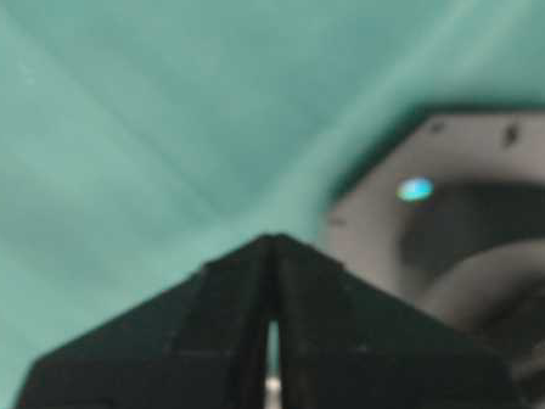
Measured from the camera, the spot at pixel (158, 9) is 43.0 cm away.
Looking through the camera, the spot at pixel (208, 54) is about 43.7 cm away.
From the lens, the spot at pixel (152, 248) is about 48.8 cm away.
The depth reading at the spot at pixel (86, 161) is 47.0 cm.
